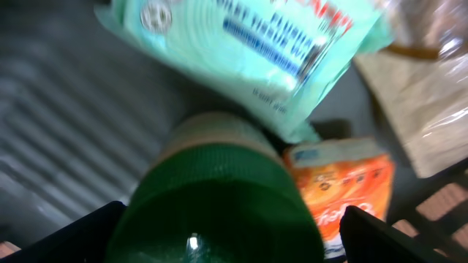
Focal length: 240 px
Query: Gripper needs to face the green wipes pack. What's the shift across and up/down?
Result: 1.6 cm right / 5.8 cm up
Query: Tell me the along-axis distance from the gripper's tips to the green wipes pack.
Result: ~4.3 cm
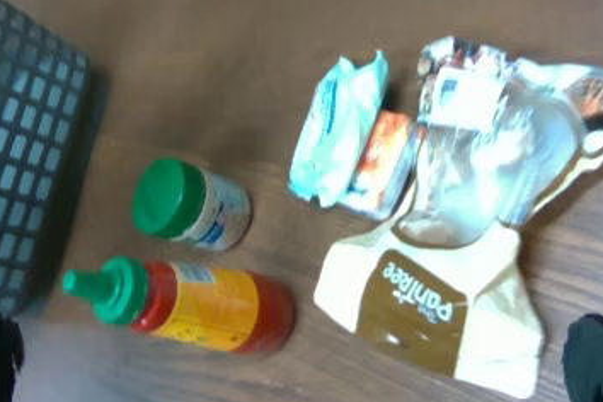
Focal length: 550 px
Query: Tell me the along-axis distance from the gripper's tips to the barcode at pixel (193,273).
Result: ~22.6 cm
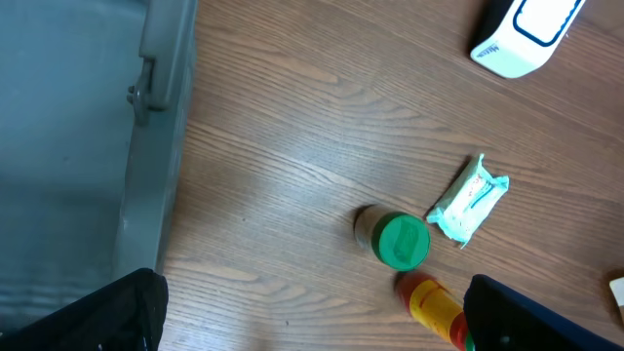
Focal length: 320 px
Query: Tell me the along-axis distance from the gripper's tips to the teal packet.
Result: ~30.7 cm
